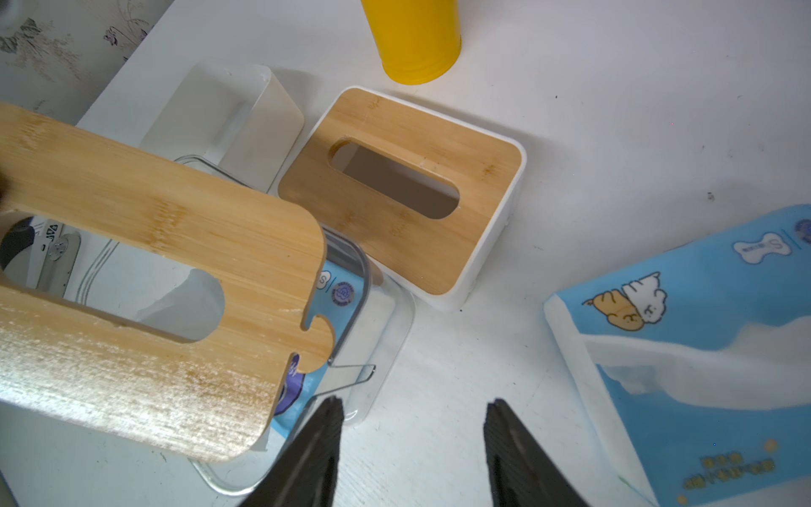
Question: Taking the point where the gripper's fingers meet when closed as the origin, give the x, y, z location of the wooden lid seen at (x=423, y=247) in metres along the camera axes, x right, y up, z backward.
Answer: (0.011, 0.054, -0.096)

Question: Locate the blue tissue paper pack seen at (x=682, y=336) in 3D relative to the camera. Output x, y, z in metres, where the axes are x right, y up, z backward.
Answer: (0.131, -0.038, -0.135)

